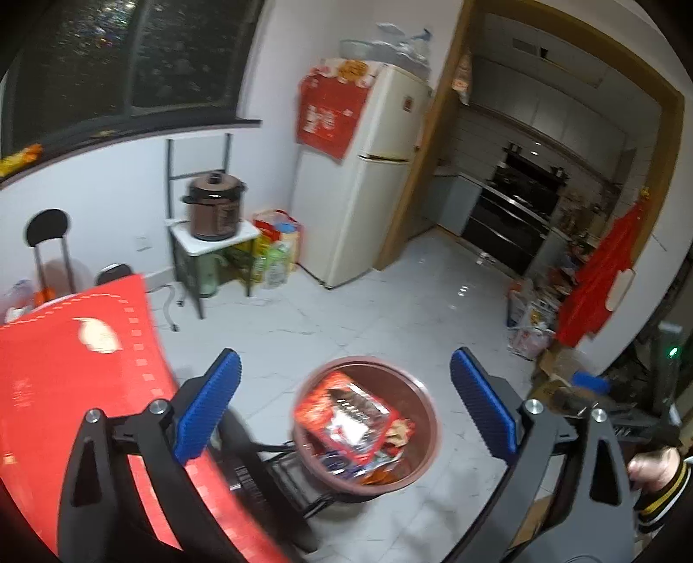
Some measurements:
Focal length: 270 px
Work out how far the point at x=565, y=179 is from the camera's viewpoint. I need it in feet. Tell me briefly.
Depth: 6.9 ft.

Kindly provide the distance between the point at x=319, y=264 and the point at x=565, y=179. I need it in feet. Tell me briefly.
I get 9.5 ft.

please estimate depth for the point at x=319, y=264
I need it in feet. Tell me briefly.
Depth: 5.5 ft.

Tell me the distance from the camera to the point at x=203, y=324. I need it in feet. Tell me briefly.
It's roughly 4.1 ft from the lens.

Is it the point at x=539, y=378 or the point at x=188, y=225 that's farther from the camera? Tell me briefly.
Looks like the point at x=539, y=378.

